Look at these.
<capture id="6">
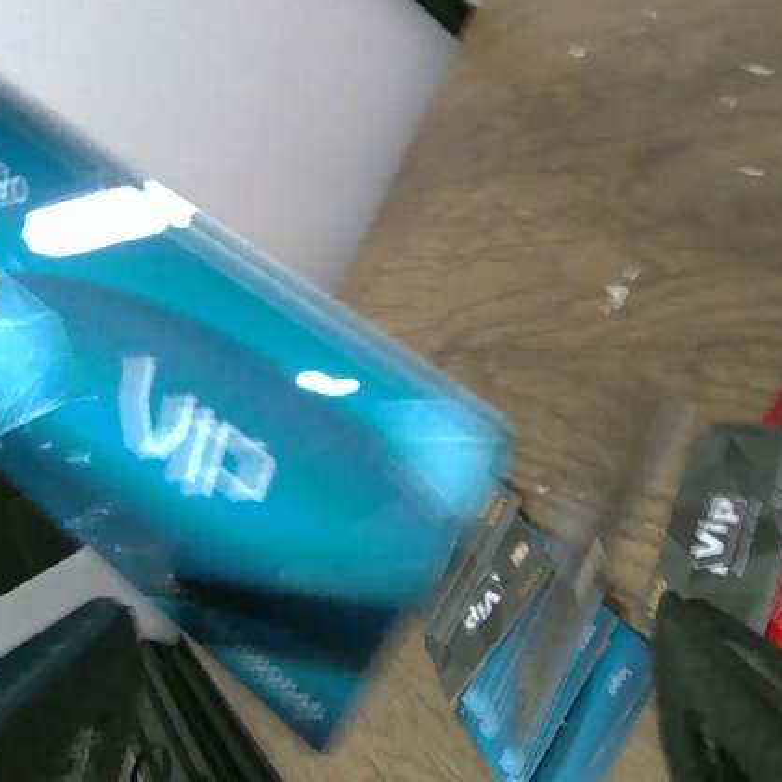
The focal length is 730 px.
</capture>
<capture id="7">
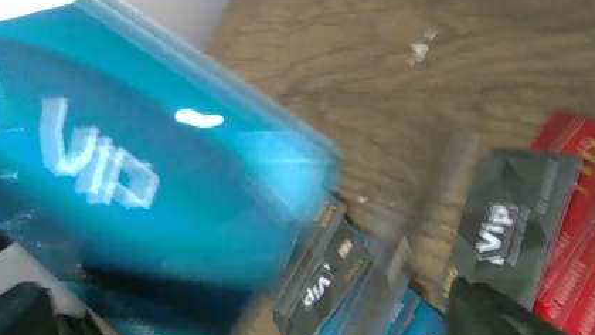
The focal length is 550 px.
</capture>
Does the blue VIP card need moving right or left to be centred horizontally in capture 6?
right
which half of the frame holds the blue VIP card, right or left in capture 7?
left
